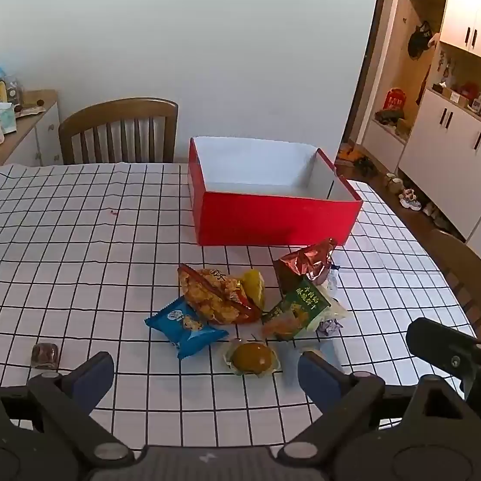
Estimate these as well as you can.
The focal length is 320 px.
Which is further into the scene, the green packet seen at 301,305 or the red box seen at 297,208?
the red box

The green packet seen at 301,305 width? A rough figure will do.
approx. 5 centimeters

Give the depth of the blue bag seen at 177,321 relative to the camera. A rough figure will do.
approx. 39 centimeters

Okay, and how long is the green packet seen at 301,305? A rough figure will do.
approx. 9 centimeters

